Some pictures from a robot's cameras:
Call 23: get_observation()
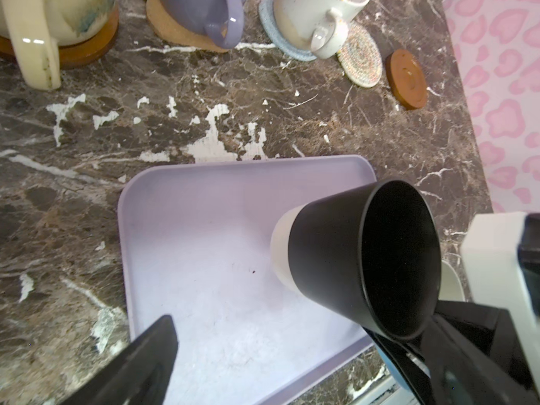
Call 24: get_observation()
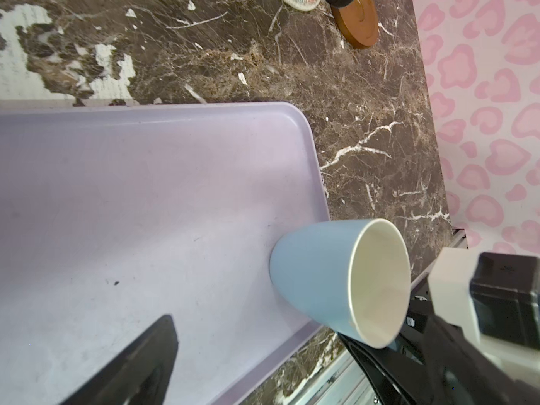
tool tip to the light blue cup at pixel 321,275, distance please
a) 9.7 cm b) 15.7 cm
a
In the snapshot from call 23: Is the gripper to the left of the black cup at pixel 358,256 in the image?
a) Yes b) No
a
